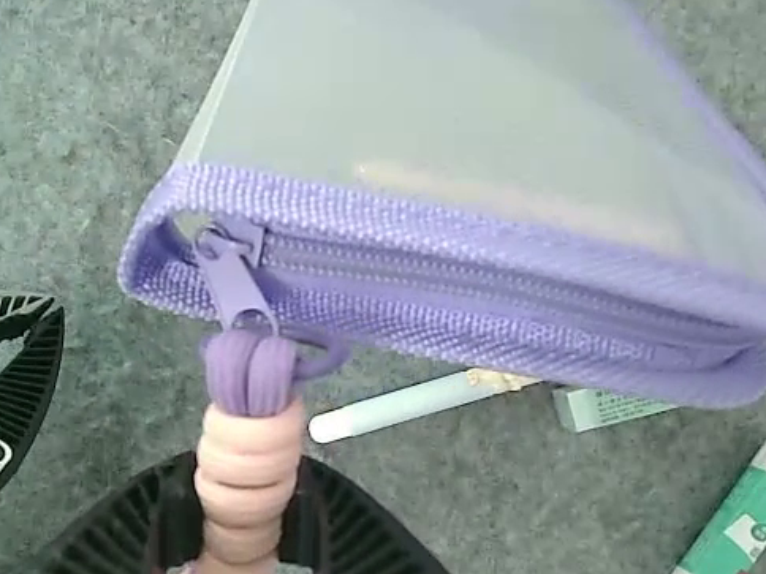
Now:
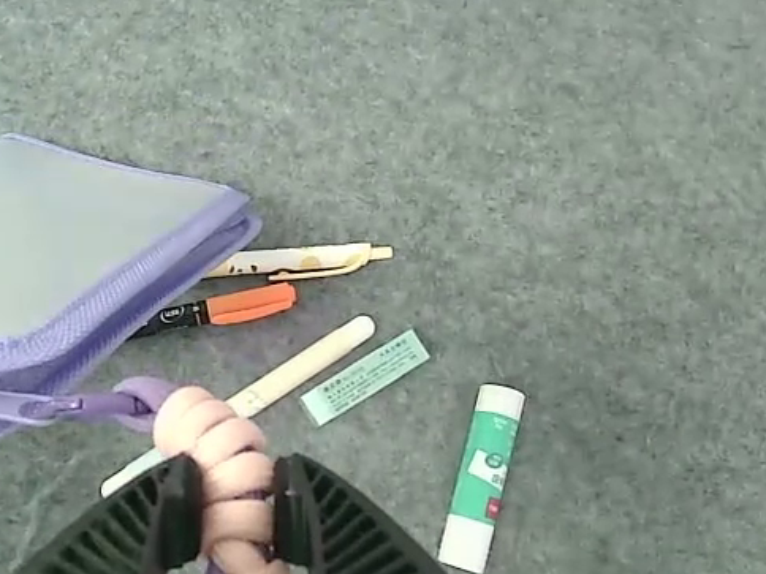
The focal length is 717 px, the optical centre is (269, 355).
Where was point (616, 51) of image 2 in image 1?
out of view
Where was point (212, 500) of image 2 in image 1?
moved
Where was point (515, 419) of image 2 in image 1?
out of view
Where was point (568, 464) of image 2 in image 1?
out of view
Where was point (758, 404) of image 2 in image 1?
out of view
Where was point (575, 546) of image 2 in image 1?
out of view
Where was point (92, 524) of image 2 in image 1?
on the gripper
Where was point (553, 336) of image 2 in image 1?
out of view
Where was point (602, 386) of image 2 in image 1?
out of view
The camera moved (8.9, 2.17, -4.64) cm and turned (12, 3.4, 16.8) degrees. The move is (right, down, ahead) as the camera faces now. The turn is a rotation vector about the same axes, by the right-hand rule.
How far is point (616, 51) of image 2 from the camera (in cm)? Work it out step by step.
Same point in image 1: out of view, so can't triangulate
Estimated depth ≈ 36.3 cm
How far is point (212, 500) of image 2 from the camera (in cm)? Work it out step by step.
Same point in image 1: it moved, so can't triangulate
Estimated depth ≈ 13.1 cm
